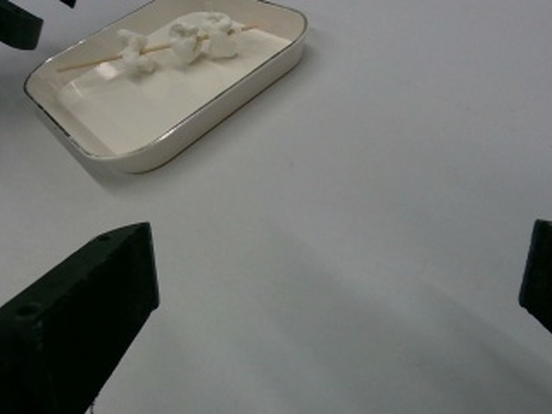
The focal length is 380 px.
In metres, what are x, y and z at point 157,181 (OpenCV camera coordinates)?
(-0.059, -0.013, 0.192)

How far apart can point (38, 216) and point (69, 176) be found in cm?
2.7

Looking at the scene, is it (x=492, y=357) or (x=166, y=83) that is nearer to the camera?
(x=492, y=357)

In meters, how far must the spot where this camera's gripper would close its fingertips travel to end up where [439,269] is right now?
0.047

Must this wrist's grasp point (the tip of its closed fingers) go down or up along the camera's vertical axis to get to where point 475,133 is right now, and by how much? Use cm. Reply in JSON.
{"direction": "up", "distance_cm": 3.9}

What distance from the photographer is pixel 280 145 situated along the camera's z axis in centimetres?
18.8

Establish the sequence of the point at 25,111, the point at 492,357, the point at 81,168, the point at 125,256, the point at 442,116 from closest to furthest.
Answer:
the point at 125,256 → the point at 492,357 → the point at 442,116 → the point at 81,168 → the point at 25,111

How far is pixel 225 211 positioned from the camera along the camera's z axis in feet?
0.556

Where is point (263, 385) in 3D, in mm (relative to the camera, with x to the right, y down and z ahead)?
(-4, 57, 120)

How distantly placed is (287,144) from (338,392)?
0.380 feet

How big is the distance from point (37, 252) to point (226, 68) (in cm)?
14.7

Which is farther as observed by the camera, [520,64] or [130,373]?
[520,64]

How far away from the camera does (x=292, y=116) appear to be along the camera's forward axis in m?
0.199

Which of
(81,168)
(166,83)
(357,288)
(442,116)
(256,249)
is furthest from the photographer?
(166,83)

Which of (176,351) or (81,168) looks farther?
(81,168)

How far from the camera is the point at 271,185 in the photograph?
17.2 centimetres

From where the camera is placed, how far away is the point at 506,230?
0.131 meters

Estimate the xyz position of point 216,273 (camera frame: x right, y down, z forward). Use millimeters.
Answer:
(-23, 26, 150)

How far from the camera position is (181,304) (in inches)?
5.73

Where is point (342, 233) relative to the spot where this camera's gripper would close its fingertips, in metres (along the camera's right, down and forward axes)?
(0.009, 0.004, 0.036)

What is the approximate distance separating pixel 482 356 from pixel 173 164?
6.30 inches

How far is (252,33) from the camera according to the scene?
260mm

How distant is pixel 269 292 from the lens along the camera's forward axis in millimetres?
139

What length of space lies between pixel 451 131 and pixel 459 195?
3.8 centimetres

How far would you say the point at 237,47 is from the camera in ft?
0.824

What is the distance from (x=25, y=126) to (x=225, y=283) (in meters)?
0.200

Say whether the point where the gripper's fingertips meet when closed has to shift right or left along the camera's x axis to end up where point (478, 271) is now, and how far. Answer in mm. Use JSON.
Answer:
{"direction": "right", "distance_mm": 53}
